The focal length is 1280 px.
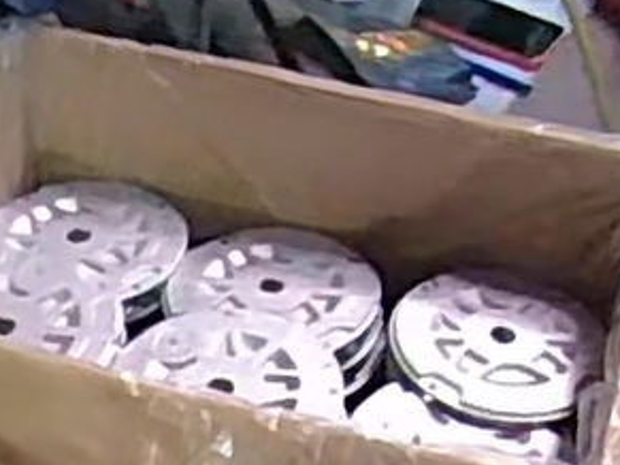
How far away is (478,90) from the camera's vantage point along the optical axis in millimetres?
1140

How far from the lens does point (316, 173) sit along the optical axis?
841 millimetres

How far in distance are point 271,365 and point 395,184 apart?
15.2 centimetres

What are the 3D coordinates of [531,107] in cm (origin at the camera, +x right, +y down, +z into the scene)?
(20.2, -11.4, 116.0)

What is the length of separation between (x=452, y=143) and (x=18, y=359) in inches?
11.75

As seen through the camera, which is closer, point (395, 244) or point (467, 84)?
point (395, 244)

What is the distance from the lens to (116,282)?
810mm

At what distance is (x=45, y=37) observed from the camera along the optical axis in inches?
33.42

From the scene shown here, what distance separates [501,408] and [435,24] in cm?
54.6

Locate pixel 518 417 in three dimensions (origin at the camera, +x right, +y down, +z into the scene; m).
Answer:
(0.121, 0.107, 0.742)

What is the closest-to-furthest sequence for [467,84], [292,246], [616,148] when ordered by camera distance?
[616,148]
[292,246]
[467,84]

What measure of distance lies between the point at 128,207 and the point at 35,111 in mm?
93

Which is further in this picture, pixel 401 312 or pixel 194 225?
pixel 194 225

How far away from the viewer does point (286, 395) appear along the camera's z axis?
2.440ft

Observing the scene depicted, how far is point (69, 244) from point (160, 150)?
90 millimetres

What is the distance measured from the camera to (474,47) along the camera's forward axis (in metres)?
1.170

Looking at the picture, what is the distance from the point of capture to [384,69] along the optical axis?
1100mm

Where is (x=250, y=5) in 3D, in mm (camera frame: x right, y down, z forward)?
(-52, -199, 1121)

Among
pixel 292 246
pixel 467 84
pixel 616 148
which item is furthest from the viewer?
pixel 467 84

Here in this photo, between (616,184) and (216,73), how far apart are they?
10.41 inches

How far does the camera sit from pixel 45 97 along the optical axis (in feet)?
2.900

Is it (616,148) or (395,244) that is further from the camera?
(395,244)

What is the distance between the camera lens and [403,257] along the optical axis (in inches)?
34.36
